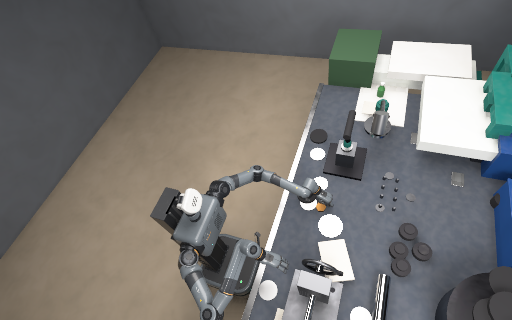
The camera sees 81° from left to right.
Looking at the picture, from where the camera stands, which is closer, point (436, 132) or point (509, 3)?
point (436, 132)

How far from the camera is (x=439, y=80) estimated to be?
2.092 metres

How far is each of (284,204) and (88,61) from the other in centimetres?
312.2

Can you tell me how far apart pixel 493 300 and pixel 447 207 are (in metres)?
0.629

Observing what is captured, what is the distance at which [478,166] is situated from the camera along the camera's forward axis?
1.936 m

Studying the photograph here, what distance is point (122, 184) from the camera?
11.041ft

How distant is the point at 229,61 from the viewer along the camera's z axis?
13.969 ft

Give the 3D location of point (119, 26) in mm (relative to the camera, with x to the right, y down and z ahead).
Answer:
(-1804, -1764, 3942)

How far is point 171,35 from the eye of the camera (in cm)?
450.9

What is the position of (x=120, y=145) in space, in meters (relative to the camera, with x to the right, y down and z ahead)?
(-1.686, -0.180, 3.712)

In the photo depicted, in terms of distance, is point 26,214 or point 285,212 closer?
point 285,212

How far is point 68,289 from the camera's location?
278.9cm

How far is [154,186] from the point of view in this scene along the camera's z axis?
3.272 m

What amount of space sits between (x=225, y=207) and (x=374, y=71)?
5.965 feet

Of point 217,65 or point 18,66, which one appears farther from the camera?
point 217,65

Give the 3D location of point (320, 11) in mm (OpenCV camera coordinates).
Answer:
(740, -1704, 3422)

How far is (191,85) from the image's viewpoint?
161.87 inches

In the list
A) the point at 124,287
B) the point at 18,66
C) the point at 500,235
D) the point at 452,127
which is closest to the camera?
the point at 500,235

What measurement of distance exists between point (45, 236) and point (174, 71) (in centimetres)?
263.3

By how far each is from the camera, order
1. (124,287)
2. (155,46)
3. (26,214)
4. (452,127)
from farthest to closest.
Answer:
(155,46), (26,214), (124,287), (452,127)

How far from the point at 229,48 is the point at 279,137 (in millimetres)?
1813

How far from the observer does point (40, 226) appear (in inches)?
127.71

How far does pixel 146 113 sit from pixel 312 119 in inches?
97.94
